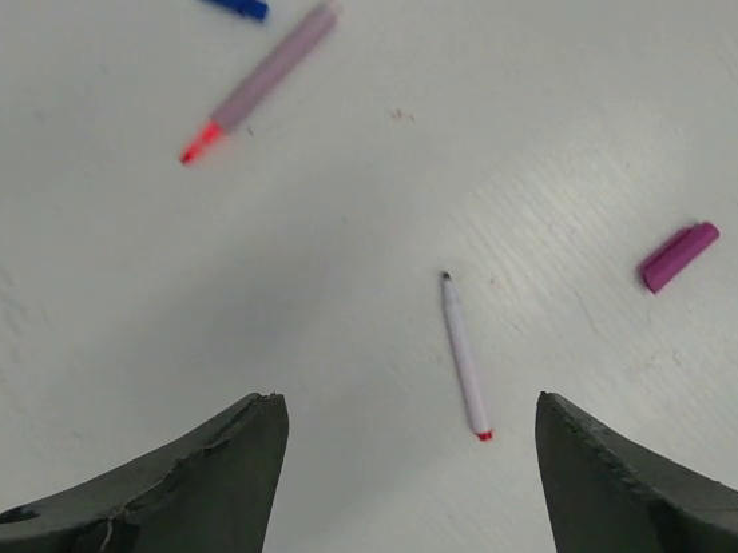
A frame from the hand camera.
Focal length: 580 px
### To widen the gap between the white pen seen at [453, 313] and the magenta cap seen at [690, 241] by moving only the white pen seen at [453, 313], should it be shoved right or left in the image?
left

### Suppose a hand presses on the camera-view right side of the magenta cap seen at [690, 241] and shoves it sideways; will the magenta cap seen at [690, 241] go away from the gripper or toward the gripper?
toward the gripper

